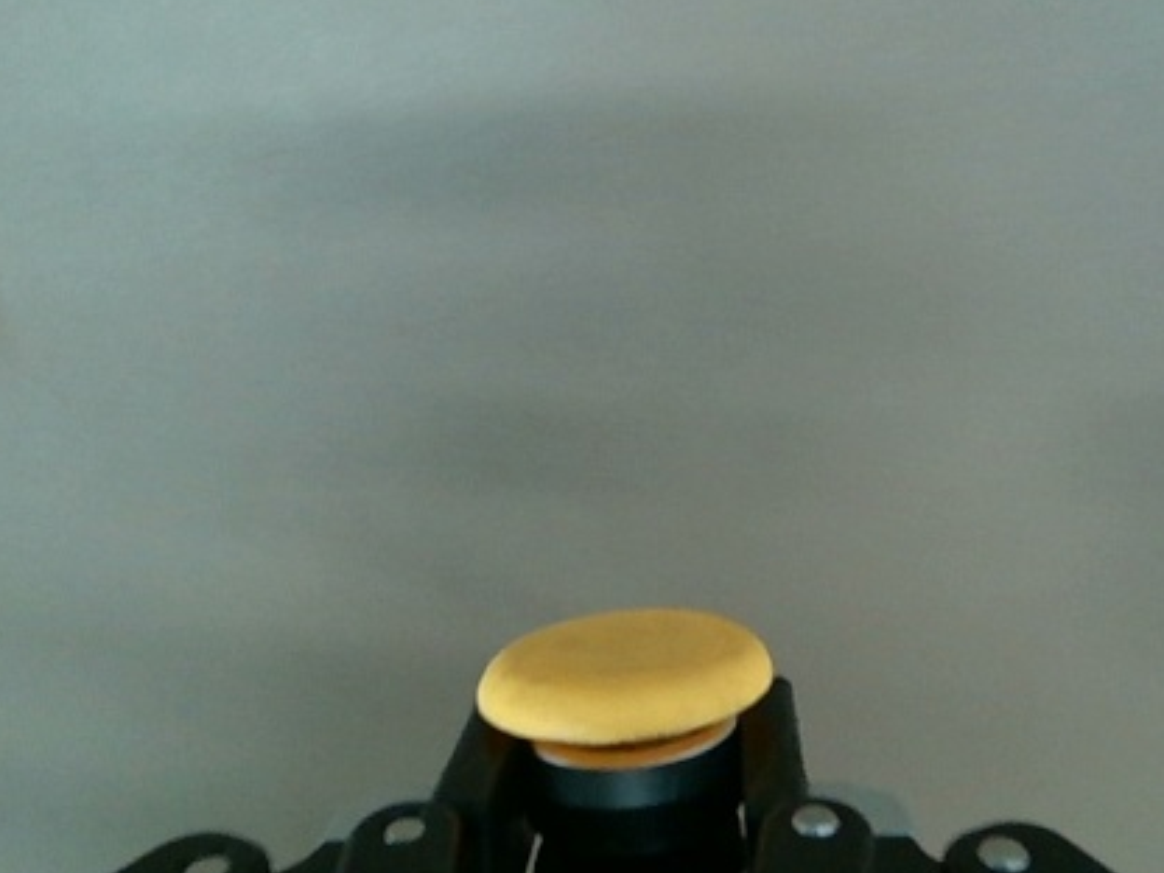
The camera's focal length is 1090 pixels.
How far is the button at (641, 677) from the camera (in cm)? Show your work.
True size ~ 4.0 cm
Endpoints: (478, 689), (774, 668)
Size in the image = sqrt((774 - 478)**2 + (689 - 668)**2) = 297 px
Depth = focal length * true size / size in the image = 1090 * 4.0 / 297 = 14.7 cm
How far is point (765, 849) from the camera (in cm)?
11.3
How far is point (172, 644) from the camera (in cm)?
41.3
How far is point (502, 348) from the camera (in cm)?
35.0
